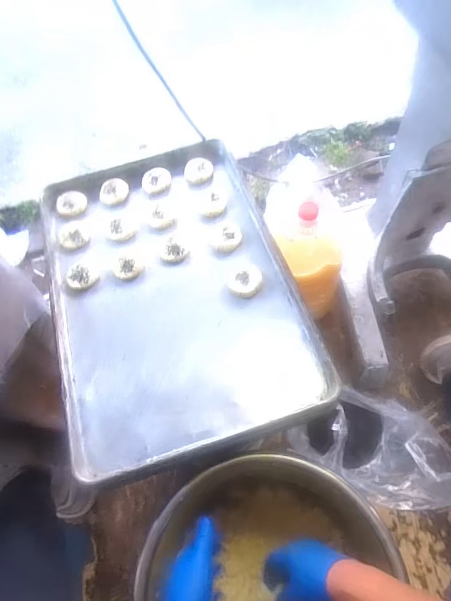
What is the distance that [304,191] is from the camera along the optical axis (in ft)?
3.306

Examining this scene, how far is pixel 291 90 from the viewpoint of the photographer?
2323mm

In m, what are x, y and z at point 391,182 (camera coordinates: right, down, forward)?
(0.333, -0.235, 0.829)

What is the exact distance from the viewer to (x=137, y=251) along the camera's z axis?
775 millimetres

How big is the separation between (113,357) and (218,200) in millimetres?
367

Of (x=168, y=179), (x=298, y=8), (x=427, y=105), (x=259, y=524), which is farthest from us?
(x=298, y=8)

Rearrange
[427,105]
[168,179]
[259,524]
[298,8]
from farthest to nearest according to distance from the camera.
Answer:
[298,8] → [168,179] → [259,524] → [427,105]

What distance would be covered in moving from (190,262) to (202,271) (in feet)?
0.110

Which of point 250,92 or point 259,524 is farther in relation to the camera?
point 250,92

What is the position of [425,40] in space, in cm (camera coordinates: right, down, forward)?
(29.1, -37.9, 60.2)

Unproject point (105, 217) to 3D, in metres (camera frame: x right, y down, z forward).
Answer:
(-0.235, -0.164, 0.816)

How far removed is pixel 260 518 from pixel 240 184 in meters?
0.626

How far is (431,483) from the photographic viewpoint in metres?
0.750

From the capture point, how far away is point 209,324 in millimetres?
690

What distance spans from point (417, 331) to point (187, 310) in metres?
0.635

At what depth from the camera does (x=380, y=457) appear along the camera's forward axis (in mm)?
800

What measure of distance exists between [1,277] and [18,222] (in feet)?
5.941

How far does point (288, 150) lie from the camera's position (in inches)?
87.25

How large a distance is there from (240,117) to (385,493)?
7.180 ft

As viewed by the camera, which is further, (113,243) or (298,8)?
(298,8)

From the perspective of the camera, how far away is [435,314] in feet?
3.259

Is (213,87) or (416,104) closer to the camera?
(416,104)

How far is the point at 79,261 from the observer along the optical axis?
74.9cm
